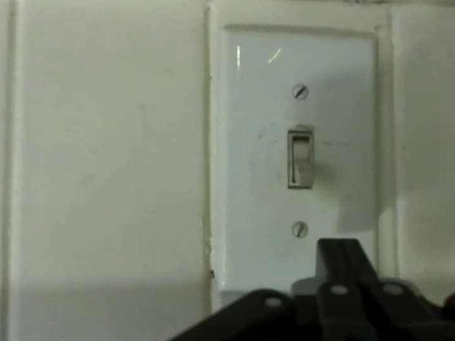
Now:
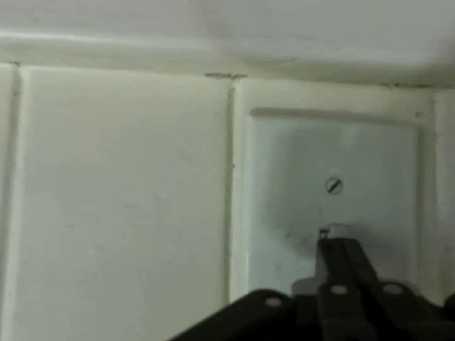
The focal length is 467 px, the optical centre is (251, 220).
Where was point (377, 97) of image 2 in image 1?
[340, 13]
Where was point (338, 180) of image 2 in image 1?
[304, 87]
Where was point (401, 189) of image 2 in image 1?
[361, 96]
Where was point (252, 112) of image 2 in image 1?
[226, 27]
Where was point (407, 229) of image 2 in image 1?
[366, 132]
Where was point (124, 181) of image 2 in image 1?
[112, 92]
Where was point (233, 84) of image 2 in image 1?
[208, 3]
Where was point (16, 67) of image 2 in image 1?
out of view
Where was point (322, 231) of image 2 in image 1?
[290, 134]
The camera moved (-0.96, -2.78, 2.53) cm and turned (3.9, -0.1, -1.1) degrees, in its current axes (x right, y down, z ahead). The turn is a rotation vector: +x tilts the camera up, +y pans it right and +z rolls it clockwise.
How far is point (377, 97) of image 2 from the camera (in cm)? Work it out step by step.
In image 1: (340, 13)
Lens distortion: small
Corrected for the turn = (340, 13) rotated by (-3.9, 0.1, 1.1) degrees = (342, 52)
Disparity in y = 52 - 97 = -45 px
Pixels from centre = 52 - 220 = -168 px
Depth = (focal length * move down - pixels from centre * move ahead) / disparity = (467 * (-2.78) - (-168) * 2.53) / (-45) = (-1298.26 - (-425.04)) / (-45) = -873.22 / (-45) = 19.4 cm
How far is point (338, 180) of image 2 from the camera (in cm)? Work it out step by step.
In image 1: (304, 87)
Lens distortion: small
Corrected for the turn = (304, 87) rotated by (-3.9, 0.1, 1.1) degrees = (306, 122)
Disparity in y = 122 - 180 = -58 px
Pixels from centre = 122 - 220 = -98 px
Depth = (focal length * move down - pixels from centre * move ahead) / disparity = (467 * (-2.78) - (-98) * 2.53) / (-58) = (-1298.26 - (-247.94)) / (-58) = -1050.32 / (-58) = 18.1 cm
